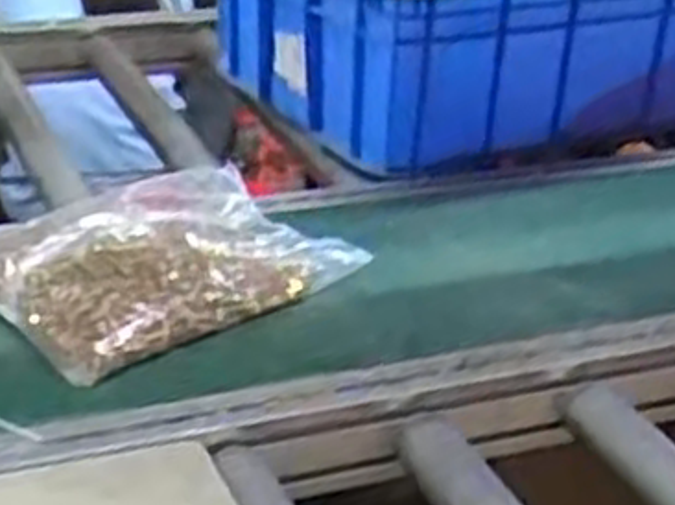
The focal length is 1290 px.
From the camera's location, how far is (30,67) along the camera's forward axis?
1.682 meters

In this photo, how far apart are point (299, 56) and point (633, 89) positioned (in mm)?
383

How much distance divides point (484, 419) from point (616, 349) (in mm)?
141

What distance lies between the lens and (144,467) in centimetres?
86.9

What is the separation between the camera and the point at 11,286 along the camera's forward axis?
3.335ft

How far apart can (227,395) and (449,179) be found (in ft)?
1.658

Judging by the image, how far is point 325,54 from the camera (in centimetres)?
138.0

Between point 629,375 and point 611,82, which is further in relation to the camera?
point 611,82

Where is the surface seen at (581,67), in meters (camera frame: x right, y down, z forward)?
(0.265, -0.201, 1.418)

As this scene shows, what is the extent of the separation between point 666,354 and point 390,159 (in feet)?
1.305

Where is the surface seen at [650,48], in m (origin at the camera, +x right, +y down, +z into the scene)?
(0.351, -0.228, 1.466)

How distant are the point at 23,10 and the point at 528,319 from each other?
153.1 centimetres

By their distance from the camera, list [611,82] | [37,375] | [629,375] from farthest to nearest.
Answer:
[611,82]
[629,375]
[37,375]

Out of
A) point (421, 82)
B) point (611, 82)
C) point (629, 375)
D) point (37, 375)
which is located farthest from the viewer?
point (611, 82)

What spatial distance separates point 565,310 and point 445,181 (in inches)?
12.34

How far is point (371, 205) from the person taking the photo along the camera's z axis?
1.275m

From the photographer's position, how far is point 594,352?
1.067 meters

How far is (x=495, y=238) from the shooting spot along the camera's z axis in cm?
127.7

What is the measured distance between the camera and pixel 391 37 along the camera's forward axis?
4.273 ft

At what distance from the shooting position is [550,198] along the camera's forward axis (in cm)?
132.6

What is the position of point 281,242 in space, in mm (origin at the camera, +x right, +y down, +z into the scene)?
(-49, -9, 1125)

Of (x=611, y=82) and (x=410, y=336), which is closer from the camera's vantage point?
(x=410, y=336)

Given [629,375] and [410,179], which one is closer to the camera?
[629,375]
